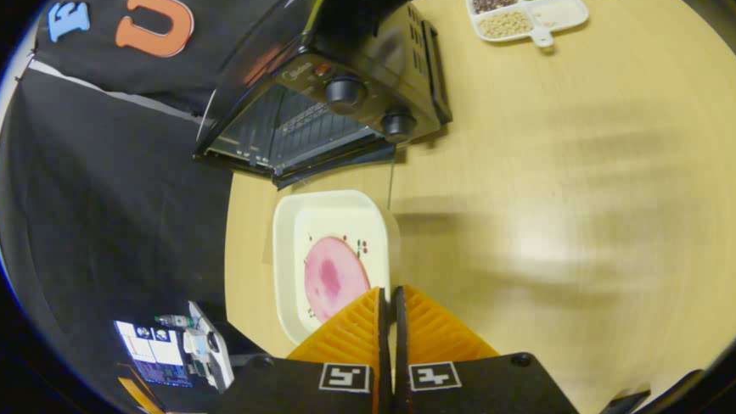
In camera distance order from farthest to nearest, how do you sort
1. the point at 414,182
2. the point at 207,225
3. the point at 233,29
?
the point at 207,225, the point at 233,29, the point at 414,182

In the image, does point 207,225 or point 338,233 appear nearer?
point 338,233

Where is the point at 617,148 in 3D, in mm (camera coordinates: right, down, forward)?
(225, -54, 162)

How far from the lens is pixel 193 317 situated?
96.3 centimetres

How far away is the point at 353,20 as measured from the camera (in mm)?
184

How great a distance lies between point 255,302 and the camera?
1.879 ft

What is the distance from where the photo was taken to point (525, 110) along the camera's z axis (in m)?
0.233

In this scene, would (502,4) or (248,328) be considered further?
(248,328)

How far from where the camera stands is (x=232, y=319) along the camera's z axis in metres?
0.691

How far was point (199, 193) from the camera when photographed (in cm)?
107.9

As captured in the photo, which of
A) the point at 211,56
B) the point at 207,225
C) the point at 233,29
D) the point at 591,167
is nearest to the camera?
the point at 591,167

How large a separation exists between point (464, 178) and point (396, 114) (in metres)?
0.106

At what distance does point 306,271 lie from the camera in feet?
0.720

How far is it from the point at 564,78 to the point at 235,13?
65.9cm

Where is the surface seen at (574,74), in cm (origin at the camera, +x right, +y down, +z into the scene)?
(21.5, -15.3, 19.0)

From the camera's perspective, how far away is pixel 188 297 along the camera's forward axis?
98.5 centimetres

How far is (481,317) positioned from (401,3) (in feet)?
1.418

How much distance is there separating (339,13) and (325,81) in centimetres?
7.4

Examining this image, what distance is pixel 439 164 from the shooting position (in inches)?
11.84

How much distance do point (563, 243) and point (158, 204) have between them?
132.1 centimetres

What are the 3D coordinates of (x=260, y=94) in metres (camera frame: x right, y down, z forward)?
(-0.100, -0.113, 0.214)

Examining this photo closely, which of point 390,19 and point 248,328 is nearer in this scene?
point 390,19

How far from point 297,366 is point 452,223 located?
0.786 ft
